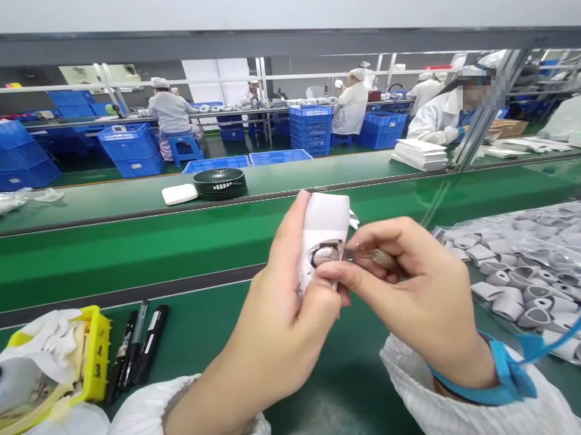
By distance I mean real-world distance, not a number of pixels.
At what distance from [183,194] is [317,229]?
71.2cm

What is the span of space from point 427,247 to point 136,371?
405mm

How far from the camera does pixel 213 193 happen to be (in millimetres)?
747

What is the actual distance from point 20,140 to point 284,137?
3.27m

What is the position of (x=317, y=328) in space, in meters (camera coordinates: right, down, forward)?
(0.014, 0.077, 0.127)

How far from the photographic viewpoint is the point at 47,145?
11.336ft

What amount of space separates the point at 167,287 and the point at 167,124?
3397 millimetres

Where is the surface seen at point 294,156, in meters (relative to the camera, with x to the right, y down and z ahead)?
(0.027, -0.629, 1.814)

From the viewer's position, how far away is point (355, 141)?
379.8cm

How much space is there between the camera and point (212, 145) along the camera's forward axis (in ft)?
17.09

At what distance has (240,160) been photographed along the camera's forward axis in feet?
5.74

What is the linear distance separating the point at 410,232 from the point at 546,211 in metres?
0.64

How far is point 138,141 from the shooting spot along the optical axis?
269.0cm

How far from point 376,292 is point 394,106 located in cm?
649.9

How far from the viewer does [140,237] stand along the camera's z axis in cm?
58.6

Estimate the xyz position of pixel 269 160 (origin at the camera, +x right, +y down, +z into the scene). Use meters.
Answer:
(-0.165, -0.583, 1.786)

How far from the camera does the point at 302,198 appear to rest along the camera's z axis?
0.503 ft

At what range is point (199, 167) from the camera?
5.477ft

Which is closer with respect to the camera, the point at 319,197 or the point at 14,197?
the point at 319,197
